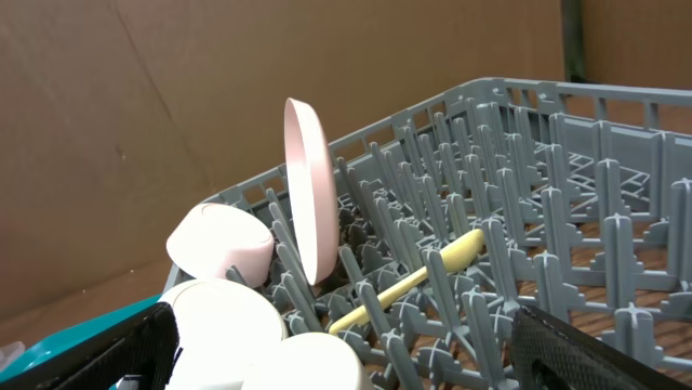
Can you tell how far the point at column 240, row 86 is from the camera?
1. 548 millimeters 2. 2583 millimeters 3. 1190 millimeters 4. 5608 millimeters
1
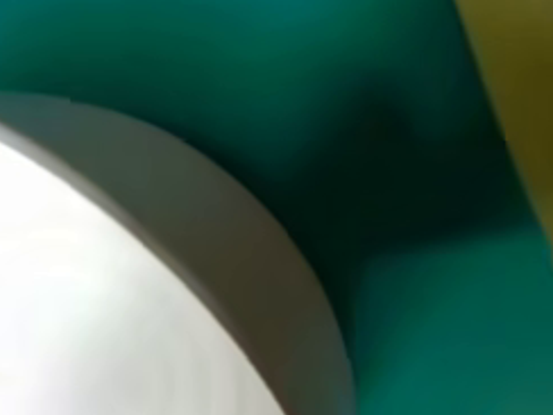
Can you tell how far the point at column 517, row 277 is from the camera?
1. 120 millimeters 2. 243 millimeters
1
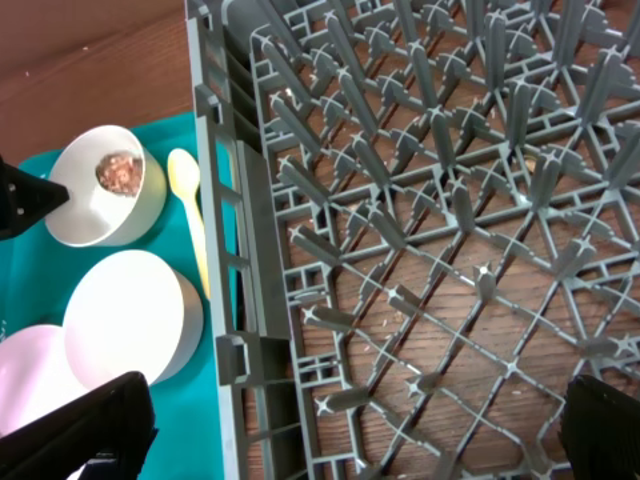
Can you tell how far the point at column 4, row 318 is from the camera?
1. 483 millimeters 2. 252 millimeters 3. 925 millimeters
1
